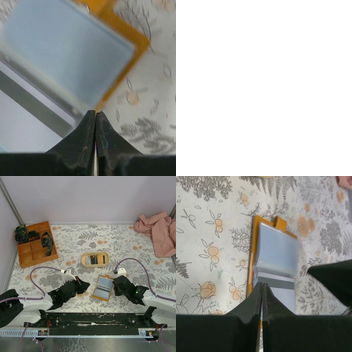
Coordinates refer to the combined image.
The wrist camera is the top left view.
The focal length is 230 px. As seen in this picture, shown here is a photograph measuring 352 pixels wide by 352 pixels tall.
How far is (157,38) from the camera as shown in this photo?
0.560 feet

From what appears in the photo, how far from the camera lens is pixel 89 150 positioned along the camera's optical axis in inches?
3.27

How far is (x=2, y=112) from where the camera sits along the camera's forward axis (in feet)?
0.63

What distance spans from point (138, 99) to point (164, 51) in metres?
0.04

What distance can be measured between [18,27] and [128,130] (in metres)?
0.12

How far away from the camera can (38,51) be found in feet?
0.58

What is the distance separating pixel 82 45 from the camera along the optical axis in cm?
17.0

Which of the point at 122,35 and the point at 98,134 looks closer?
the point at 98,134

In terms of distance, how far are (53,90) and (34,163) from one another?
0.483ft

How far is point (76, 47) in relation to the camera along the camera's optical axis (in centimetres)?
17.1

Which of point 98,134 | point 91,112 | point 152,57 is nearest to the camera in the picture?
point 98,134

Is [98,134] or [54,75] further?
[54,75]

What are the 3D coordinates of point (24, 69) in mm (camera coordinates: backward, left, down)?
(-181, 51, -15)

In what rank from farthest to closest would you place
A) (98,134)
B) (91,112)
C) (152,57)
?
(152,57)
(91,112)
(98,134)

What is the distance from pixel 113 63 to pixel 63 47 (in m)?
0.04

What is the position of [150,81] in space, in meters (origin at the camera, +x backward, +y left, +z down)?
(-0.174, -0.049, -0.005)

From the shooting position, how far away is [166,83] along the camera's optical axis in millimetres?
172

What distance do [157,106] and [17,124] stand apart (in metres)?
0.11

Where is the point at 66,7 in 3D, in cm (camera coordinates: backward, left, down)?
(-17.0, 1.6, -6.1)

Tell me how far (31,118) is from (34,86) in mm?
27

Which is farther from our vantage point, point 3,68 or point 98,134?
point 3,68

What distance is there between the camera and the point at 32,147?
18.5 cm

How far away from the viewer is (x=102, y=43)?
0.17m
